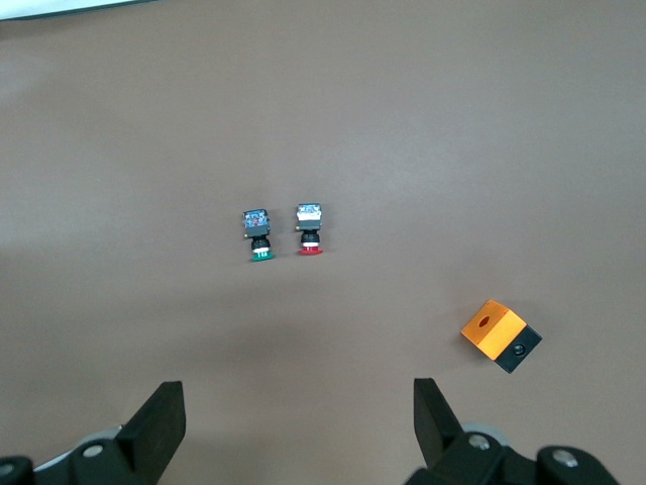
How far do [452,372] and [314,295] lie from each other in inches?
10.26

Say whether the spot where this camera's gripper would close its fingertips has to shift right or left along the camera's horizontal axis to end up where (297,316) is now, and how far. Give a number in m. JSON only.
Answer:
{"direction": "left", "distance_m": 0.035}

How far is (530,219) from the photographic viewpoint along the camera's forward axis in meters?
0.621

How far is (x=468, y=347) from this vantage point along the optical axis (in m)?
0.637

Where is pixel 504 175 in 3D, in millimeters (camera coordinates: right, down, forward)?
(284, -109, 617)

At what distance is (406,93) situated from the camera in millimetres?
611

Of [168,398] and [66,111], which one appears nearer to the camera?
[168,398]

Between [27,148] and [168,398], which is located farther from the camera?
[27,148]

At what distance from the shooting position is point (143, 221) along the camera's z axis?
0.632m

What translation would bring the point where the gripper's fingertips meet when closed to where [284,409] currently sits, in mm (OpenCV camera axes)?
(-58, 216, 485)

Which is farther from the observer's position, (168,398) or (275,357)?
(275,357)

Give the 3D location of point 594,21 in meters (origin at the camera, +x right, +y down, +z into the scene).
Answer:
(0.414, -0.342, 0.596)

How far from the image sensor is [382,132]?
24.26 inches

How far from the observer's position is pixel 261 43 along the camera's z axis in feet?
2.000

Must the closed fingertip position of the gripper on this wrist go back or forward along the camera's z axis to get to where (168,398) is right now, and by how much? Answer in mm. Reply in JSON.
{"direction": "back", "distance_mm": 22}

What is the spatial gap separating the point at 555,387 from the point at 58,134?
91.2cm

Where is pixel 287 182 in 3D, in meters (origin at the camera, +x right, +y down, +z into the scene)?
(-0.061, -0.098, 0.625)

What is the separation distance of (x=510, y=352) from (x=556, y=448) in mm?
510

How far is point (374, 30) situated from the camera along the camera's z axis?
605 mm

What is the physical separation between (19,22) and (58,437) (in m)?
0.680

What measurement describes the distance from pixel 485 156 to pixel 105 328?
0.680 meters

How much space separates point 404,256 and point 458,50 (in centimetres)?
33.3

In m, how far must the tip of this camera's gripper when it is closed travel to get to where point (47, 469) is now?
0.087

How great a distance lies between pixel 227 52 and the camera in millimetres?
612

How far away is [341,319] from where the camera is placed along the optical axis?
638 mm
